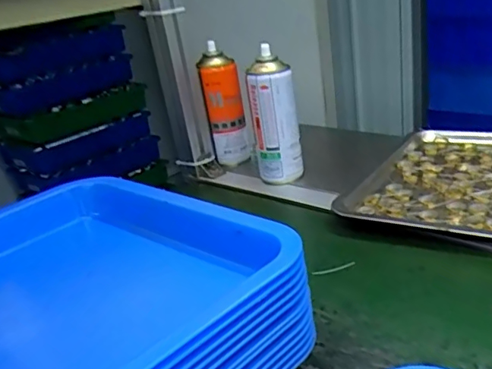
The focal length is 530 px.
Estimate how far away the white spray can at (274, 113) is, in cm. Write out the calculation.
Edges: (264, 41), (282, 184)
True size ≈ 19.6 cm
Apparent size = sqrt((282 - 264)^2 + (184 - 41)^2) = 144 px
Depth = focal length * true size / apparent size = 530 * 19.6 / 144 = 72.1 cm
